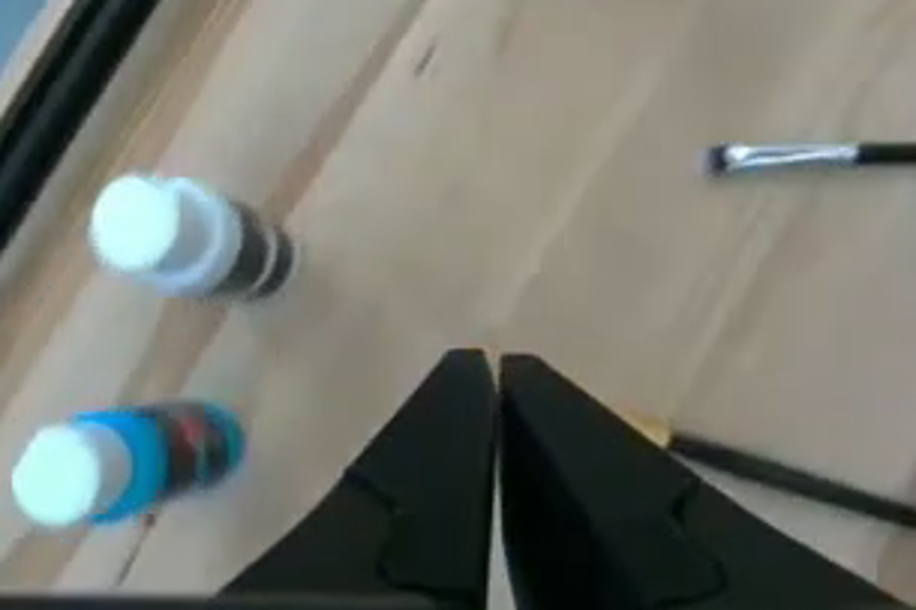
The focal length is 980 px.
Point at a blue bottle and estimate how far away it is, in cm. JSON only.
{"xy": [127, 461], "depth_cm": 28.0}
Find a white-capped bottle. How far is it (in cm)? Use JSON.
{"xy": [187, 238], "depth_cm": 27.6}
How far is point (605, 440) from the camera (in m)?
0.08
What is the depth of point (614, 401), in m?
0.33
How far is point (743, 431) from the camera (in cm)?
32.2
